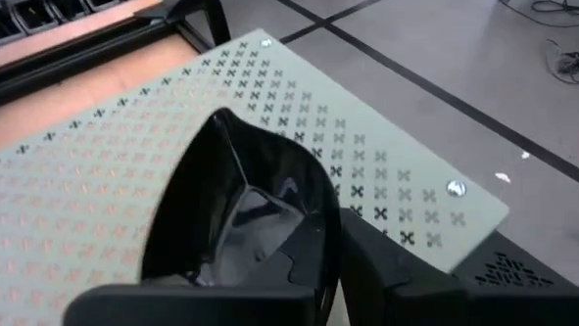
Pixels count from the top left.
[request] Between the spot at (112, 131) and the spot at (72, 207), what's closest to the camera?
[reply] The spot at (72, 207).
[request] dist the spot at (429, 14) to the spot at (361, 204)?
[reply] Around 2.417 m.
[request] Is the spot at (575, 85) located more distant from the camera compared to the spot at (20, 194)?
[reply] Yes.
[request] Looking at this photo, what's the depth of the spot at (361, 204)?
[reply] Around 0.152 m.
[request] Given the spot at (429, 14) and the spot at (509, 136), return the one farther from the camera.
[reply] The spot at (429, 14).
